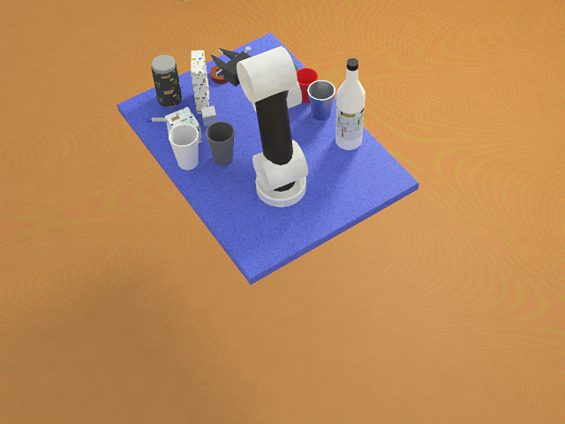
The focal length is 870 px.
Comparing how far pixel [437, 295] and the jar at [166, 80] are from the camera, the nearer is the jar at [166, 80].
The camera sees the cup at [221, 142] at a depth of 2.33m.
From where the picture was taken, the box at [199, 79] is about 2.44m away.
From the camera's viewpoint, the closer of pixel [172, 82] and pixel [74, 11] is pixel [172, 82].
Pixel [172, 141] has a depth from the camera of 2.38m.
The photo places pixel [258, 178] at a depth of 2.35m.
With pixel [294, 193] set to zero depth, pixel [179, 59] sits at 1.46m.
